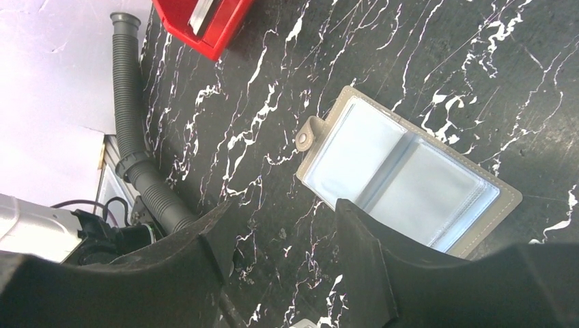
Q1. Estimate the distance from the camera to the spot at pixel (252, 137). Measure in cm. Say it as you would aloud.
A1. thirty-seven centimetres

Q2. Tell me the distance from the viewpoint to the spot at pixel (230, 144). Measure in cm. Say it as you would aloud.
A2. forty centimetres

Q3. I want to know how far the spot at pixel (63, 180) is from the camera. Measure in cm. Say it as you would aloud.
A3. seventy centimetres

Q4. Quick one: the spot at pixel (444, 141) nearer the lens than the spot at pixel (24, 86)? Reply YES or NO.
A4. YES

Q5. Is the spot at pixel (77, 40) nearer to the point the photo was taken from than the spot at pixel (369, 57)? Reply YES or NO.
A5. NO

